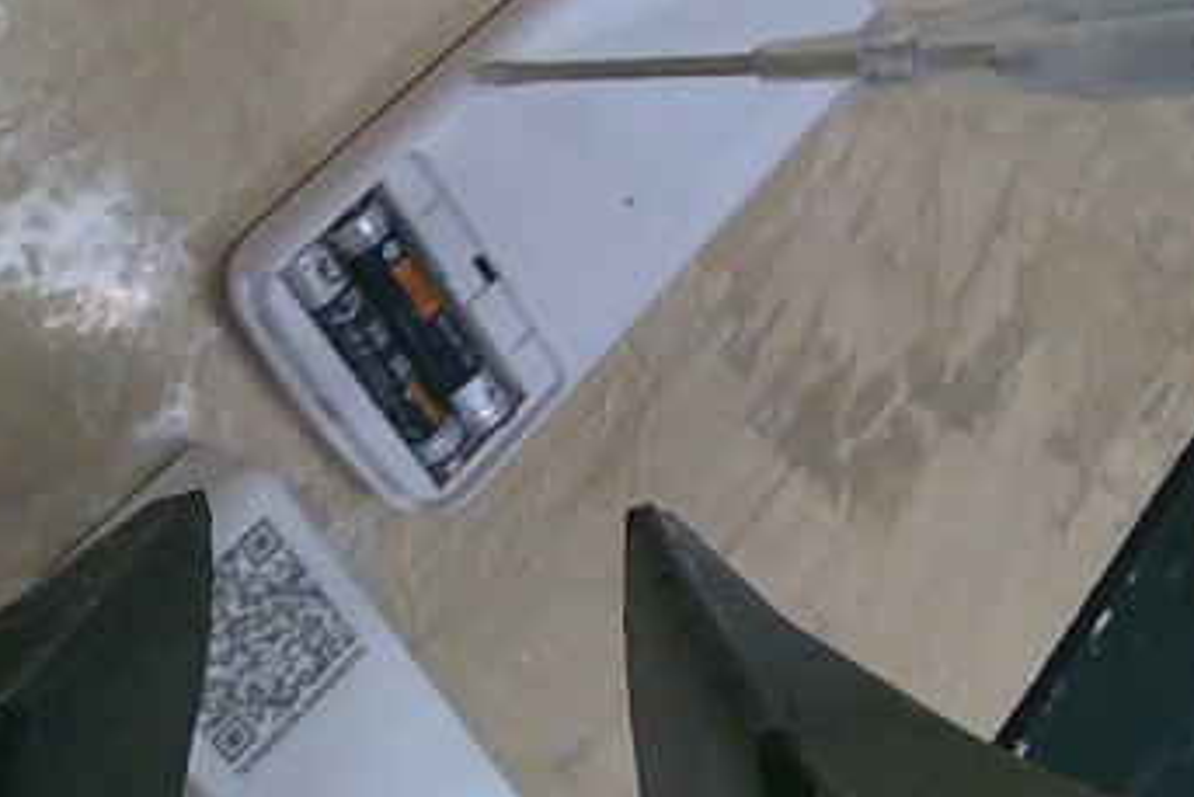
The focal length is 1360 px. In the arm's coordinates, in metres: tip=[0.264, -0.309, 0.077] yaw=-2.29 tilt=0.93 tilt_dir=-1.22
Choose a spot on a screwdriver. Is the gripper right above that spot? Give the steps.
Screwdriver: at (1181, 22)
Going straight down, the gripper lands at: (226, 463)
Error right in the image ≈ 0.052 m
Error up in the image ≈ 0.054 m
Image right, in the arm's axes = (cos(yaw), sin(yaw)) = (cos(-2.29), sin(-2.29)) = (-0.659, -0.752)
Image up, in the arm's axes = (-sin(yaw), cos(yaw)) = (0.752, -0.659)
Move = error right × image right + error up × image up = 0.052 × (-0.659, -0.752) + 0.054 × (0.752, -0.659) = (0.006, -0.075) m
New position = tip + move = (0.264, -0.309) + (0.006, -0.075) = (0.270, -0.384) m
Length of the move = √(0.006² + (-0.075)²) = 0.075 m
Lined up (within 0.02 m)? 0.075 ≥ 0.02, so no
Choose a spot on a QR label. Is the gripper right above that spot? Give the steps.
QR label: at (283, 649)
Going straight down, the gripper lands at: (226, 463)
Error right in the image ≈ 0.006 m
Error up in the image ≈ -0.025 m
Image right, in the arm's axes = (cos(yaw), sin(yaw)) = (cos(-2.29), sin(-2.29)) = (-0.659, -0.752)
Image up, in the arm's axes = (-sin(yaw), cos(yaw)) = (0.752, -0.659)
Move = error right × image right + error up × image up = 0.006 × (-0.659, -0.752) + (-0.025) × (0.752, -0.659) = (-0.023, 0.012) m
New position = tip + move = (0.264, -0.309) + (-0.023, 0.012) = (0.241, -0.297) m
Length of the move = √((-0.023)² + 0.012²) = 0.026 m
Lined up (within 0.02 m)? 0.026 ≥ 0.02, so no
